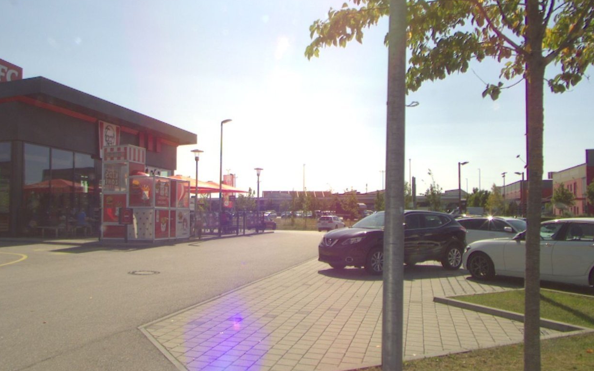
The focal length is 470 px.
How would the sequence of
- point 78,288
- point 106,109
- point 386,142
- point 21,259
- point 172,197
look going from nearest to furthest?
1. point 386,142
2. point 78,288
3. point 21,259
4. point 172,197
5. point 106,109

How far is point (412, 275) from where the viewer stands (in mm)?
12417

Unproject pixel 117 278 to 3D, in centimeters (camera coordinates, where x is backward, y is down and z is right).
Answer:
(-978, 193, -385)

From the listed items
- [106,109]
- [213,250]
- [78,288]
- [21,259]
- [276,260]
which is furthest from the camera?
[106,109]

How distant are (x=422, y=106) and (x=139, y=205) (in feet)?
57.6

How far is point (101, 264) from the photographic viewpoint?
11.9 metres

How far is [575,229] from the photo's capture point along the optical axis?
33.2ft

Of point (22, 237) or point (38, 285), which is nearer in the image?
point (38, 285)

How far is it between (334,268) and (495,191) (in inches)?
2749

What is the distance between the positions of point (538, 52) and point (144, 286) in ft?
25.3

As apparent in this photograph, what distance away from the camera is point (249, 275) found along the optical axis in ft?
36.9

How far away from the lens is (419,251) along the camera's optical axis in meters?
12.4

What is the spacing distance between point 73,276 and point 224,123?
51.8 feet

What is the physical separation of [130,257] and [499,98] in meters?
12.3

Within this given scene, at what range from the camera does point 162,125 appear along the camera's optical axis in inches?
1125

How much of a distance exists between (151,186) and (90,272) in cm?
823

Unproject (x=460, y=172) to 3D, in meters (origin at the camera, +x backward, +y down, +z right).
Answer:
(-43.12, -1.05, 14.18)

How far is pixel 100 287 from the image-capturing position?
341 inches

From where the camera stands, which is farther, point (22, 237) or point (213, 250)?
point (22, 237)

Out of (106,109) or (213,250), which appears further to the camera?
(106,109)

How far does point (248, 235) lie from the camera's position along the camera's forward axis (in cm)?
2777

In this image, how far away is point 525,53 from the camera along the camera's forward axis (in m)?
3.75

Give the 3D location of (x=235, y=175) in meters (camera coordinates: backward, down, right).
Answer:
(-59.53, -1.20, -7.83)
